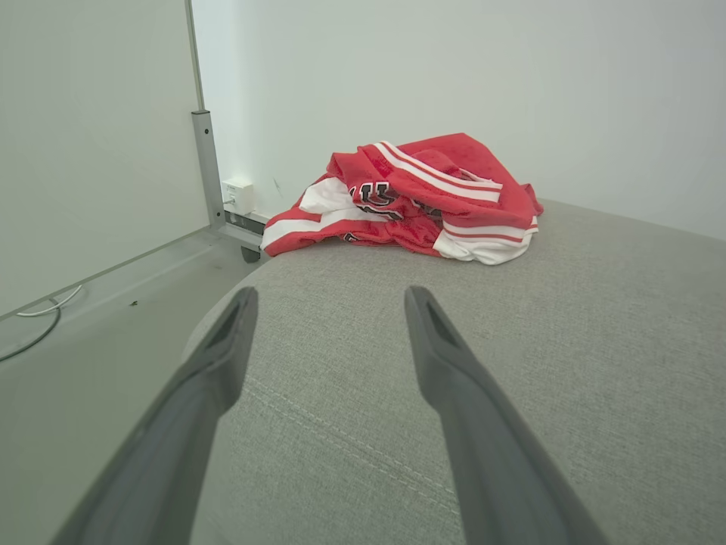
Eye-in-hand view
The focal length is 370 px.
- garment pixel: (411, 201)
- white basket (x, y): White basket not visible.
